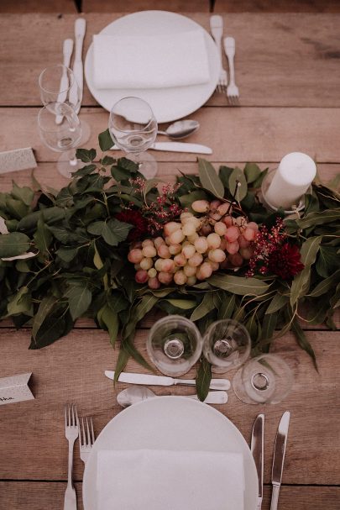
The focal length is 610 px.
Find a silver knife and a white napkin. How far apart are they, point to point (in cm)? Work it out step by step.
Silver knife: pixel (165, 380), depth ≈ 101.6 cm
White napkin: pixel (149, 60), depth ≈ 117.1 cm
Difference in the image plane ≈ 57.9 cm
Depth difference = 117.1 - 101.6 = 15.5 cm
Straight-line distance = √(difference in the image plane² + depth difference²) = √(57.9² + 15.5²) = 59.9 cm
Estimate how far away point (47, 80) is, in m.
1.146
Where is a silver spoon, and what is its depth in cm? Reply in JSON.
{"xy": [148, 393], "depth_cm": 101.1}
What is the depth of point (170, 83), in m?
1.161
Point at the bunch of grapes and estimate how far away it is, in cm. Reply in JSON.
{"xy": [195, 247], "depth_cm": 96.4}
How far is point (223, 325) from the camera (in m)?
0.988
